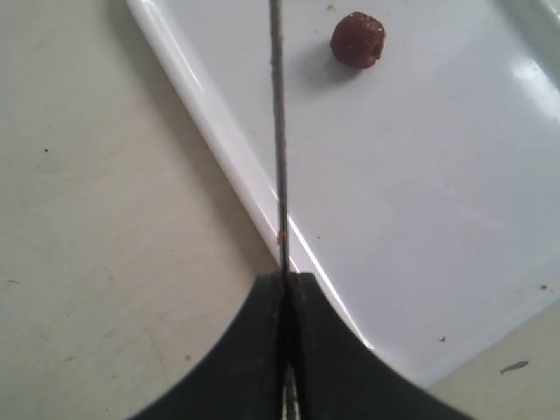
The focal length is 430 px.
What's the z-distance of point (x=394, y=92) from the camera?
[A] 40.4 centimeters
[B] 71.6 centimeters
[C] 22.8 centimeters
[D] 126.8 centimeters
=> C
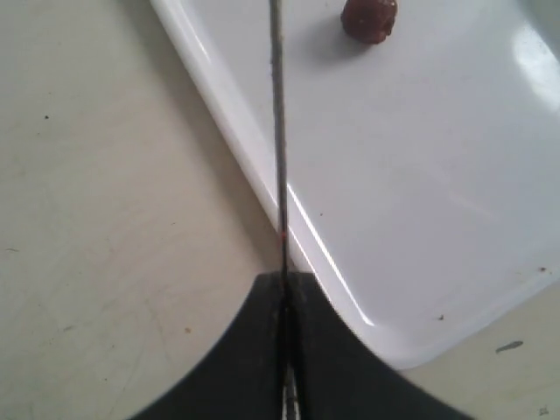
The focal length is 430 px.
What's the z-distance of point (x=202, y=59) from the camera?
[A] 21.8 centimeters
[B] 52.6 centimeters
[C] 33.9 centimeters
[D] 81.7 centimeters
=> A
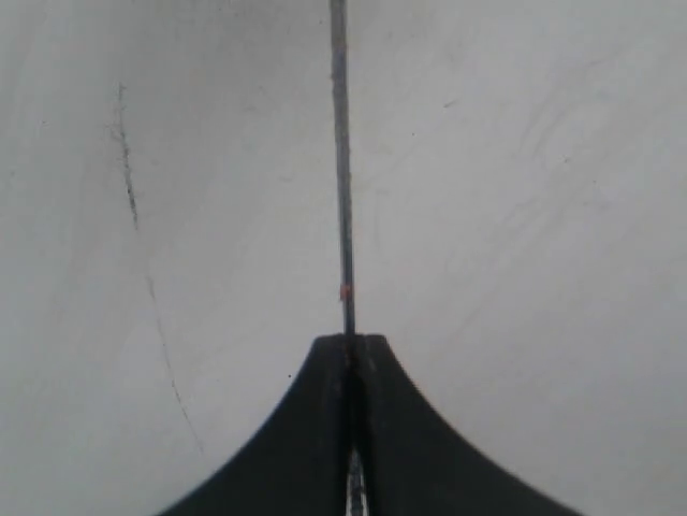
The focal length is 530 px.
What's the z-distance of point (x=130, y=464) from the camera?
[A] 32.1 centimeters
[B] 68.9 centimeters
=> A
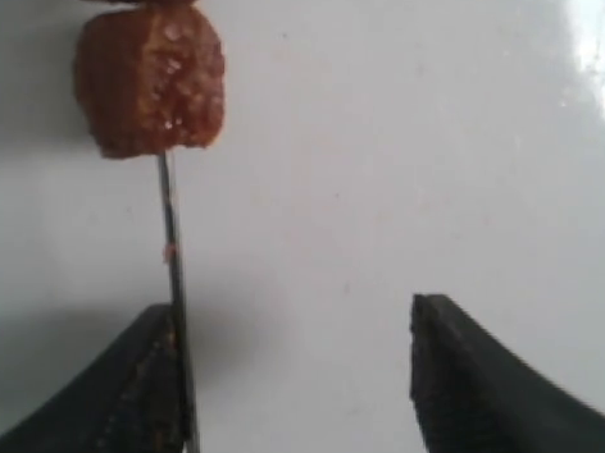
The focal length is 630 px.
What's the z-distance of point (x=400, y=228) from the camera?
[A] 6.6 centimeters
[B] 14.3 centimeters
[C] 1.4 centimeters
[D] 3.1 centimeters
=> B
